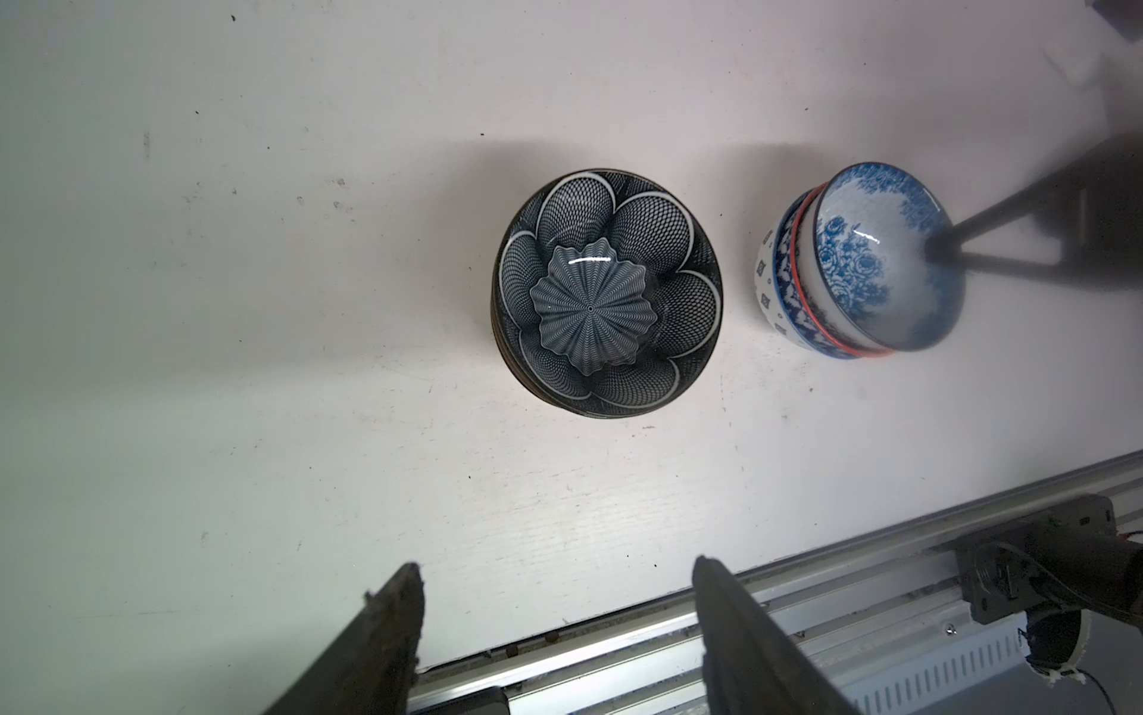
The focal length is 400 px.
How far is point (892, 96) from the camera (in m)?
0.383
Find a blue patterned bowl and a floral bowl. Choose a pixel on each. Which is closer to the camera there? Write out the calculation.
Blue patterned bowl: pixel (899, 296), depth ≈ 28.3 cm
Floral bowl: pixel (605, 279), depth ≈ 23.7 cm
Compare the depths: 23.7 < 28.3
Answer: floral bowl
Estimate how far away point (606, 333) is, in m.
0.234
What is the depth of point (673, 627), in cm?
29.8
